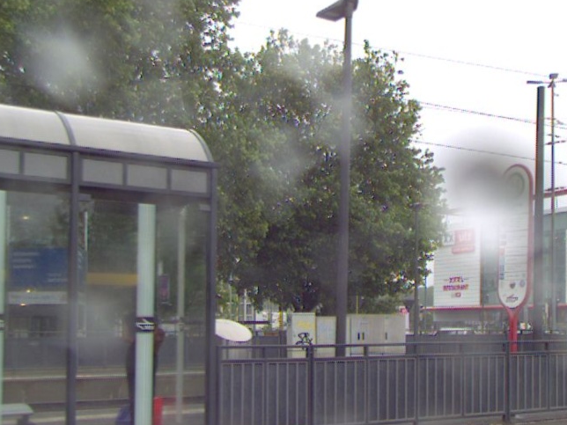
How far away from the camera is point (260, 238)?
43439 mm

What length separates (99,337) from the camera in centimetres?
2087

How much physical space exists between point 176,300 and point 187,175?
4.55 feet

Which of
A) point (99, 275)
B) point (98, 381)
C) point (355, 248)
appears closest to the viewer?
point (98, 381)

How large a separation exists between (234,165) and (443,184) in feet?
49.7

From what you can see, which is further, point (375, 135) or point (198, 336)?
point (375, 135)

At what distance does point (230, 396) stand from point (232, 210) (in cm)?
3156

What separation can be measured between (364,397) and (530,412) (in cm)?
252

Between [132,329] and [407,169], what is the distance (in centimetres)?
3980

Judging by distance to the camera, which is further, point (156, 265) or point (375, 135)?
point (375, 135)

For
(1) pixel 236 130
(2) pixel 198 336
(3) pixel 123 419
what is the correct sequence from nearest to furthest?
1. (2) pixel 198 336
2. (3) pixel 123 419
3. (1) pixel 236 130

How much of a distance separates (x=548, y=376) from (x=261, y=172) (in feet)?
90.5

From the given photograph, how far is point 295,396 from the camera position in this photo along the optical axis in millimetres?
8825

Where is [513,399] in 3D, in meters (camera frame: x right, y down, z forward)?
(2.82, 2.19, 10.39)

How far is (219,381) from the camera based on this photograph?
8368mm

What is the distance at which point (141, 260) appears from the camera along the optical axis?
8152 millimetres

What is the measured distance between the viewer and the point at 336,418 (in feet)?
29.7

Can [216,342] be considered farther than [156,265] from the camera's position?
No

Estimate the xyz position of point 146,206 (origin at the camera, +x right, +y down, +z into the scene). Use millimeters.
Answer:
(-1281, -47, 8204)

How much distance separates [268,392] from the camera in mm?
8642

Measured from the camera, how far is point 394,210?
44.3 meters

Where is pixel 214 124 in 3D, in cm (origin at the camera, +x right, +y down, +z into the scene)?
(-348, -423, 4451)

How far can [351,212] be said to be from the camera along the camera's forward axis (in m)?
47.0
